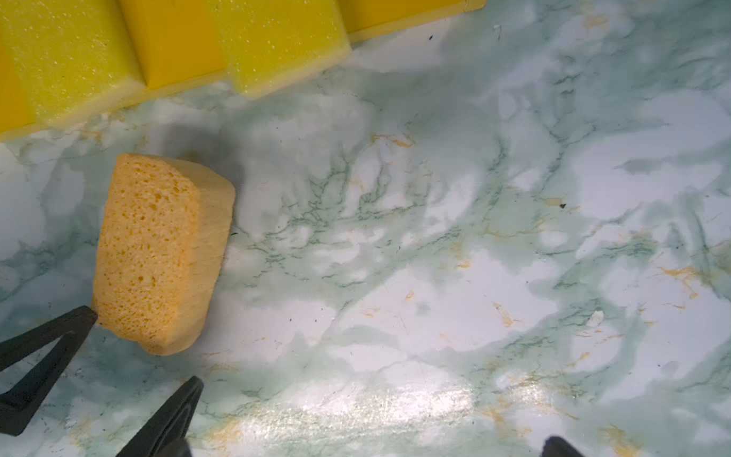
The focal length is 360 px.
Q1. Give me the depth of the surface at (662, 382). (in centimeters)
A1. 21.6

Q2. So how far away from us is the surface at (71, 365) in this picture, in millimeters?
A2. 259

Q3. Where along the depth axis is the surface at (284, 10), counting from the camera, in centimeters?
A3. 20.3

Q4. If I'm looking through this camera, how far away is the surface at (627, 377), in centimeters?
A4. 21.8

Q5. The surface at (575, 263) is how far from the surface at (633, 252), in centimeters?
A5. 3.3

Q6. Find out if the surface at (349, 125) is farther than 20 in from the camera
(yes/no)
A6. No.

